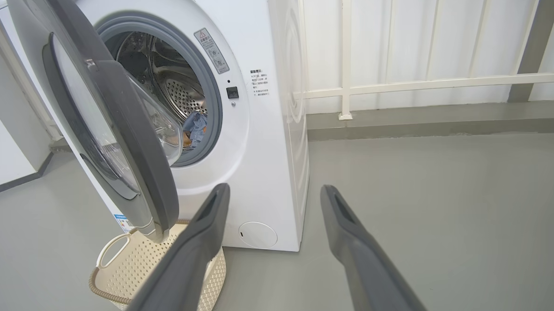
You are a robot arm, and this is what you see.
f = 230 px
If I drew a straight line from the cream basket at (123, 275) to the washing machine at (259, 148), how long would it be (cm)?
48.1
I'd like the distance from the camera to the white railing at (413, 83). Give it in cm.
104.4
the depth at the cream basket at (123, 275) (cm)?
55.5
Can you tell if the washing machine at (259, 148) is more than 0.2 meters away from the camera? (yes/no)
Yes
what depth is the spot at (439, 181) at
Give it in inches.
31.0
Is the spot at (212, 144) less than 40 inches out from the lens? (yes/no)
Yes
